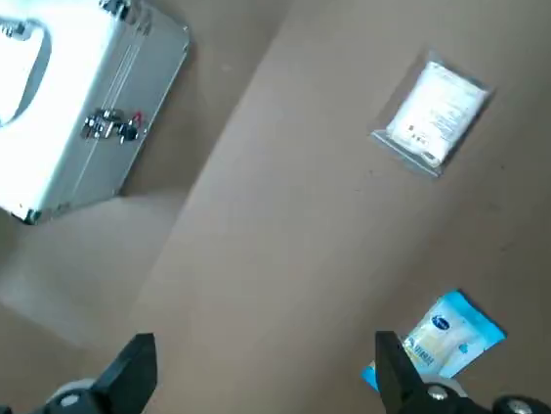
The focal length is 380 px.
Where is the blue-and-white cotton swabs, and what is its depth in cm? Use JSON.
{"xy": [443, 341], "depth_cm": 49.5}
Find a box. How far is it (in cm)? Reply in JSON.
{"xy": [63, 114], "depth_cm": 35.0}
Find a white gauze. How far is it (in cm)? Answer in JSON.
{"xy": [433, 115], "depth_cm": 42.9}
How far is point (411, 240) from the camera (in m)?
0.48
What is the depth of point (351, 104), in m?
0.46
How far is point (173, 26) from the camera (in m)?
0.41
